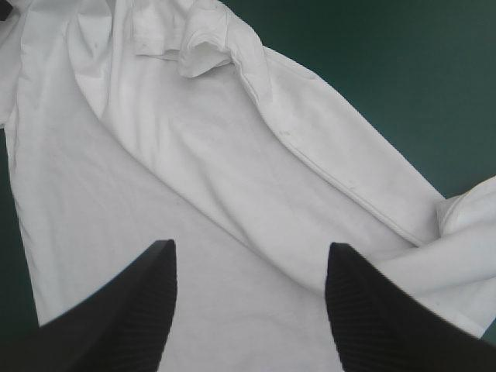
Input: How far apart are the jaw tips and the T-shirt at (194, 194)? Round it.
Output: 24 centimetres.
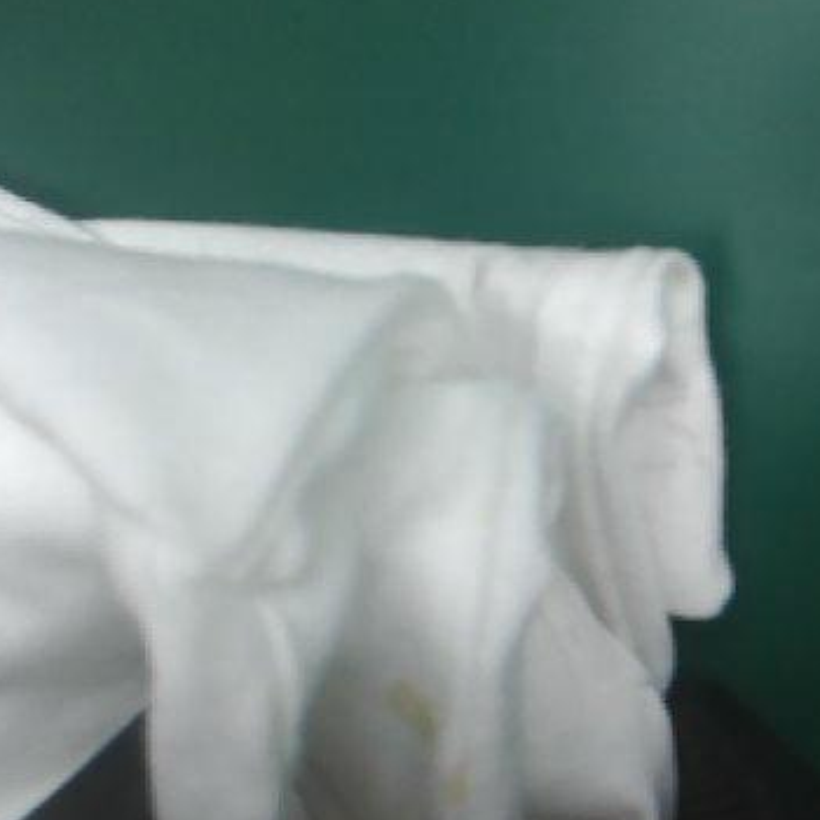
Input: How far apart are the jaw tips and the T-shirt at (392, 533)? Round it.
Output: 3 centimetres.
